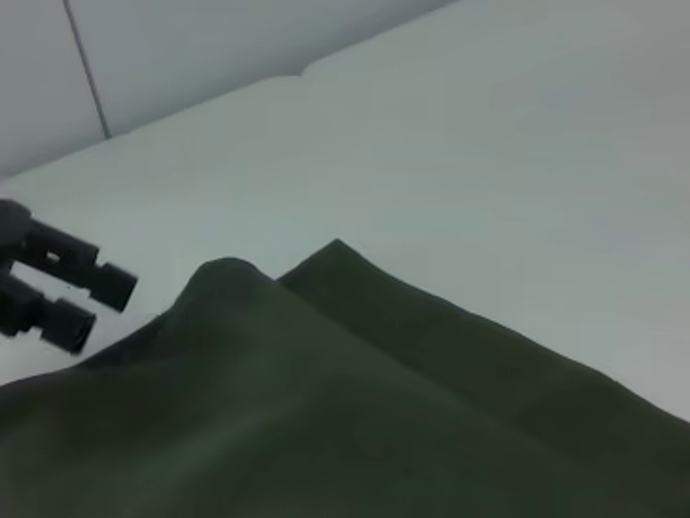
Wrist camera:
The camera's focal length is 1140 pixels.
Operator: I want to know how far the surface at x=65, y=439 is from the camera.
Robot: 51.2 cm
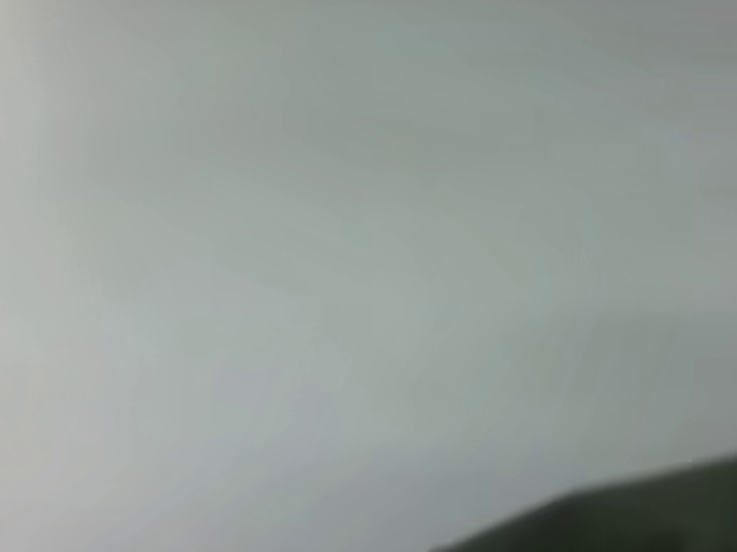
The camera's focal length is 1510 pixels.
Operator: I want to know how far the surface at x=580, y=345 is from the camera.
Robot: 42.8 cm
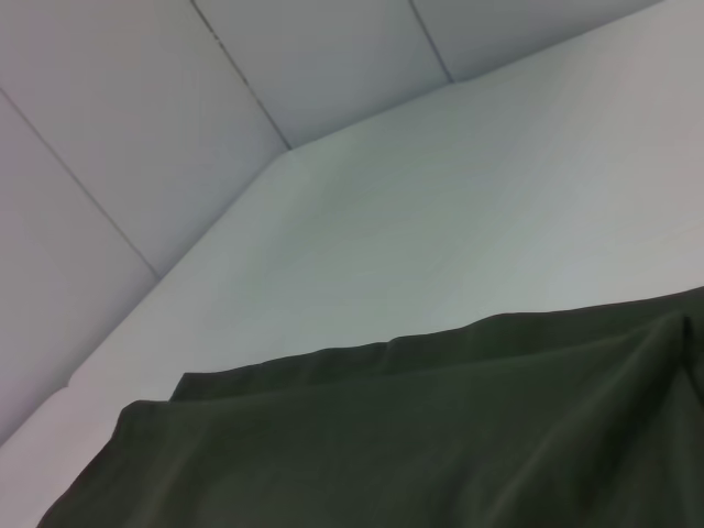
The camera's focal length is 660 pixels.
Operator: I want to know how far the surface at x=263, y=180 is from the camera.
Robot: 118.4 cm
